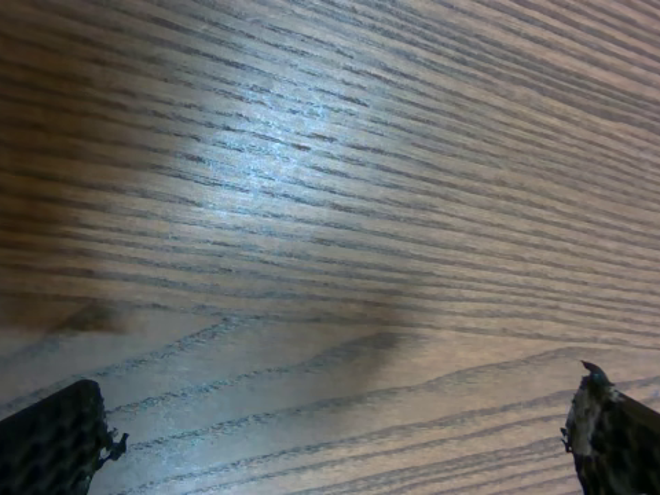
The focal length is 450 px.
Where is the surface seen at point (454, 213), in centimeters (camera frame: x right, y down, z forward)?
(3.8, -1.0, 13.9)

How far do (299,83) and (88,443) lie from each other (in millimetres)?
95

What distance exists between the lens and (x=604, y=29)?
0.141 meters

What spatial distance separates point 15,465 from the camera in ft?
0.232

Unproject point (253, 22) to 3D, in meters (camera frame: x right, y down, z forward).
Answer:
(-0.018, -0.054, 0.107)

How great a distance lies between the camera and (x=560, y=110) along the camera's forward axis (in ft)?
0.469

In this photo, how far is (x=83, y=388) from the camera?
0.089 meters

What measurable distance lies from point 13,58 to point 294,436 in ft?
0.401

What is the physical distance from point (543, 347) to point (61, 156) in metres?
0.166

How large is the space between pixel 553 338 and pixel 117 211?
0.153 meters

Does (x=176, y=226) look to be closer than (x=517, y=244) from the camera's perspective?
Yes

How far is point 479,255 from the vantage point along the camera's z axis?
146mm

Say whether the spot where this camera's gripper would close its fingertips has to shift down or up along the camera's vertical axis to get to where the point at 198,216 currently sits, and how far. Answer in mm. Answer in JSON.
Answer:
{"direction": "up", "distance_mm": 42}

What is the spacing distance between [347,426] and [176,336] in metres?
0.063

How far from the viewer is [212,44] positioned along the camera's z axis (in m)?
0.105

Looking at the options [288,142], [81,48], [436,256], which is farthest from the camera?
[436,256]

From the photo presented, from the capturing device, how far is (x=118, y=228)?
107mm

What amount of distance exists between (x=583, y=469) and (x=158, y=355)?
10.0cm

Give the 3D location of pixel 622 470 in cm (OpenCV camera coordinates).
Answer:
(4.7, 3.6, 7.2)

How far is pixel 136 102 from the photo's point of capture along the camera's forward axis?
0.335 feet

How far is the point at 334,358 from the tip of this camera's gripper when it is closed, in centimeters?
4.2

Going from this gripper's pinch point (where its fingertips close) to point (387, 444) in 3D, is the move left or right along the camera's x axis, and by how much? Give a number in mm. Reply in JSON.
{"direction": "right", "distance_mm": 22}

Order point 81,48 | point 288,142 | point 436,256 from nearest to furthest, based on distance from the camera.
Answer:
point 81,48, point 288,142, point 436,256

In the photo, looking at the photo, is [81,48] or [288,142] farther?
[288,142]

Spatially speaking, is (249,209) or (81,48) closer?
(81,48)

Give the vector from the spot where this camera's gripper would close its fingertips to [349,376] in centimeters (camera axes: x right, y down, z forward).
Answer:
(0.8, 0.6, 4.5)

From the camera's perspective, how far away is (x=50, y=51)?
9.4 centimetres
